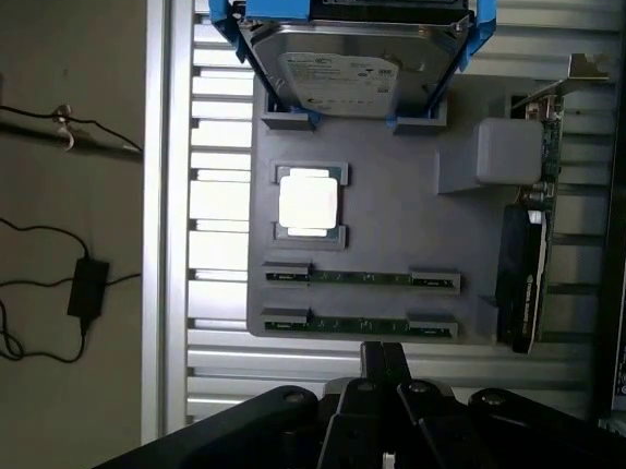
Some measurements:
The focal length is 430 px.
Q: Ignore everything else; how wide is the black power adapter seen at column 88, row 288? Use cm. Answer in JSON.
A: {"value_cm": 9.4}
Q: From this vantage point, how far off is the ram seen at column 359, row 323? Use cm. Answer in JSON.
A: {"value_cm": 33.2}
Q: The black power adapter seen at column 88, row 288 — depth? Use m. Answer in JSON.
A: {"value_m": 1.203}
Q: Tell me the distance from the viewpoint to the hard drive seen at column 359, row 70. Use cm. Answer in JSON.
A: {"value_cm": 22.1}
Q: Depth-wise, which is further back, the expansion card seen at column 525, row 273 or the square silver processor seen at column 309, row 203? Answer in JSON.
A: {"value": "square silver processor"}
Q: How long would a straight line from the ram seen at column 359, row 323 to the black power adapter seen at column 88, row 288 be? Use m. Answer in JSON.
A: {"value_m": 1.147}
